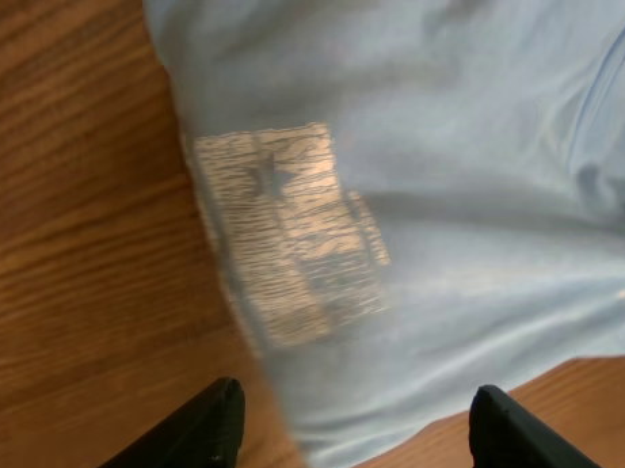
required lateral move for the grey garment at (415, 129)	right
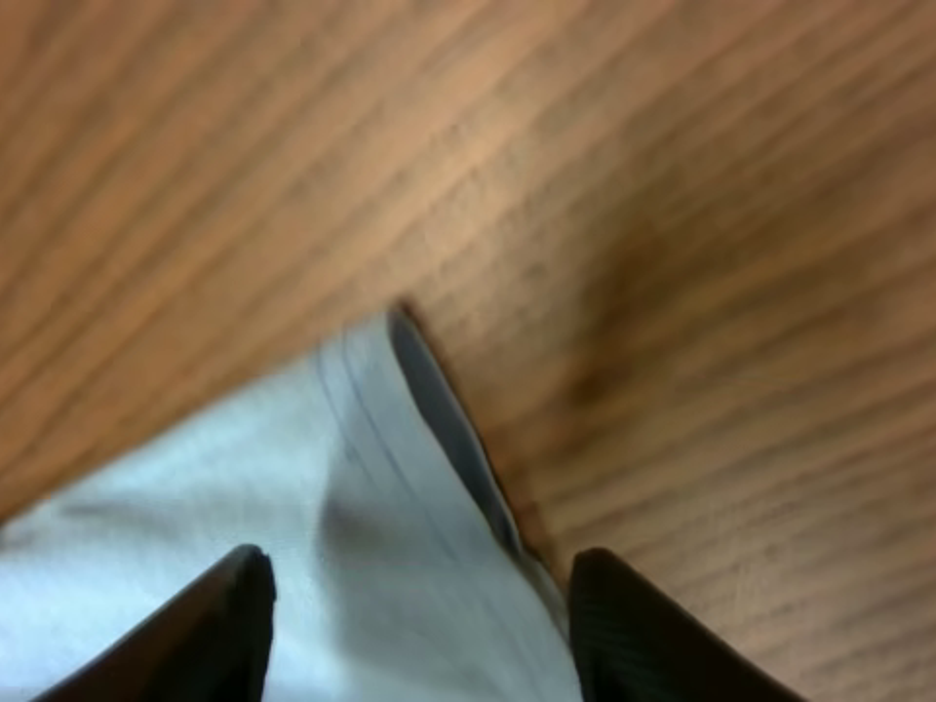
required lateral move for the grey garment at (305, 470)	left
